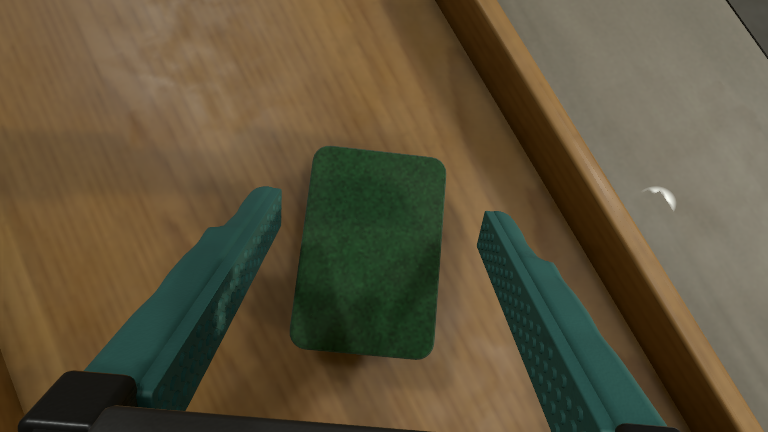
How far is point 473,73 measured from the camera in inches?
9.63

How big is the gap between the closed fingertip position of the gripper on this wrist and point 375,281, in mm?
35

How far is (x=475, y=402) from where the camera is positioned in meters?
0.211

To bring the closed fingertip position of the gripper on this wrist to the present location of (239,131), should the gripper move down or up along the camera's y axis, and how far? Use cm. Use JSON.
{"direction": "up", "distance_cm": 4.8}

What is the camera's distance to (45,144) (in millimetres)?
221

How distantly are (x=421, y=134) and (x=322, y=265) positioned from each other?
0.098m

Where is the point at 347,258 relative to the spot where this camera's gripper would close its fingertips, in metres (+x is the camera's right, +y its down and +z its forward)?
(-0.016, 0.019, 0.020)

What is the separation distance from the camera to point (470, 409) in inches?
8.26

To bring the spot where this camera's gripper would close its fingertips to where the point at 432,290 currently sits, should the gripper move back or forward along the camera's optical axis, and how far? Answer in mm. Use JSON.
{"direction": "forward", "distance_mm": 20}

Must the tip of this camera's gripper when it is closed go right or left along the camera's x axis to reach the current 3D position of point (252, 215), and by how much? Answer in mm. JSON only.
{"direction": "left", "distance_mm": 43}

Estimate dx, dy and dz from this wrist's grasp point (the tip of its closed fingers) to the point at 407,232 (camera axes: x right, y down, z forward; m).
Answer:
(0.012, 0.007, 0.024)

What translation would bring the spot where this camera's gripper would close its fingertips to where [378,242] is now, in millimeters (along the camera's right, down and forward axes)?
(-2, 11, 22)

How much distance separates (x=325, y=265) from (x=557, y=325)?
0.358 feet

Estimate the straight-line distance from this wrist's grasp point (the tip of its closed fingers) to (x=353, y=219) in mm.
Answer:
27

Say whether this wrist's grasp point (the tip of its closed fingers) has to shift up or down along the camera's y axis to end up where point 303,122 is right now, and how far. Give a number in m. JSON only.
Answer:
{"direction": "up", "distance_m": 0.053}

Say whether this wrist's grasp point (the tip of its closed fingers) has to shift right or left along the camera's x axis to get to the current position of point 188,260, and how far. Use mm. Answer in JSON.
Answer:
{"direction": "left", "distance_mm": 51}

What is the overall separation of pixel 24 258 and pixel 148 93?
0.106 meters

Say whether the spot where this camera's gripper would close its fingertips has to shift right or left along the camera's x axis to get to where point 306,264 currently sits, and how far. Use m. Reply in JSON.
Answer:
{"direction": "left", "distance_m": 0.034}

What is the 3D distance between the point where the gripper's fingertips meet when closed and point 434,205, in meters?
0.037

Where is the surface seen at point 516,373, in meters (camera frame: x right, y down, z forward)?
(0.069, 0.082, 0.215)
